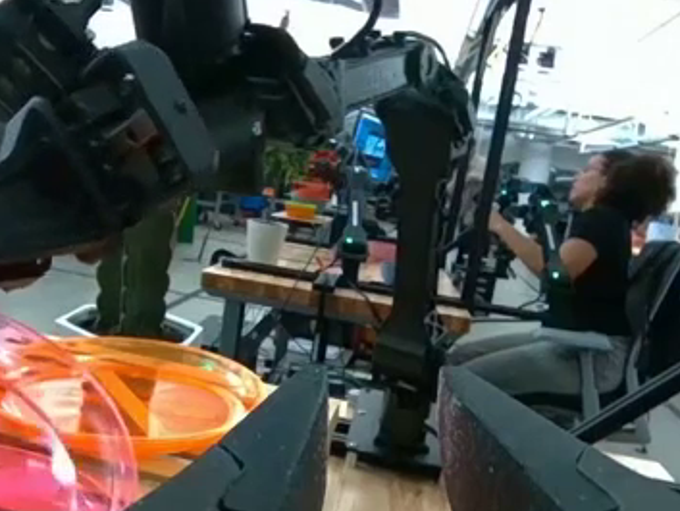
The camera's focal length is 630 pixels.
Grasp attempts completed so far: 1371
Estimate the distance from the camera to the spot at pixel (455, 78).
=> About 58.9 cm
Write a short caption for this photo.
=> Robot arms in a busy workshop
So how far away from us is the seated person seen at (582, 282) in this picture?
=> About 201.6 cm
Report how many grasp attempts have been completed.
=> 1371 grasp attempts have been completed.
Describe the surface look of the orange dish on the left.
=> glossy and see-through
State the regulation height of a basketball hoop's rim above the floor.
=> 10 feet (about 3.05 m)
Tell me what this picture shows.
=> A gripper's dark jaws point toward a black robot arm on a wooden table with translucent orange and pink dishes, while a person in a black shirt sits in a chair in the background.
